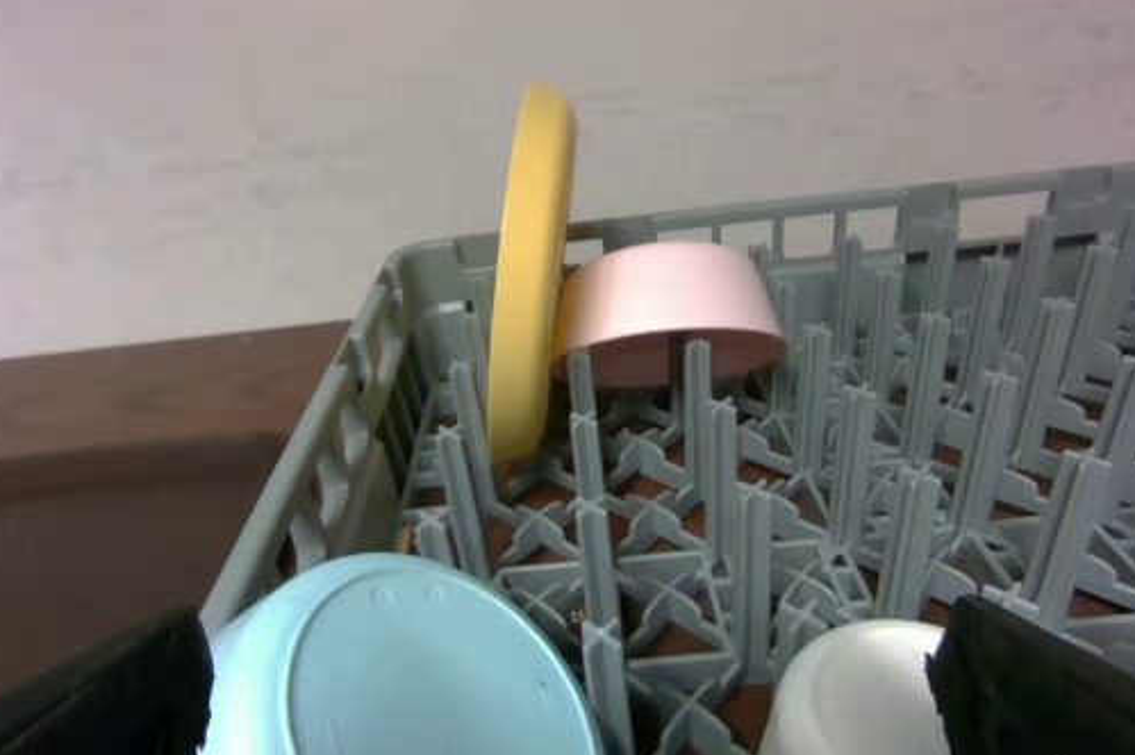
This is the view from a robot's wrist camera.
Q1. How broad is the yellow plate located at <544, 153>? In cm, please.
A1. 2.2 centimeters.

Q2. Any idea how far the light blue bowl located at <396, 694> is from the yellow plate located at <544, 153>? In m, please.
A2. 0.198 meters.

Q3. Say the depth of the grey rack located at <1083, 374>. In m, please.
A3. 0.387 meters.

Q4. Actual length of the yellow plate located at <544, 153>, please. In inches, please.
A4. 5.9 inches.

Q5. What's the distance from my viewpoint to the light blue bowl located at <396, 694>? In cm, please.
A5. 16.2 centimeters.

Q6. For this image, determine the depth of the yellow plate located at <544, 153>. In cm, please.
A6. 27.8 centimeters.

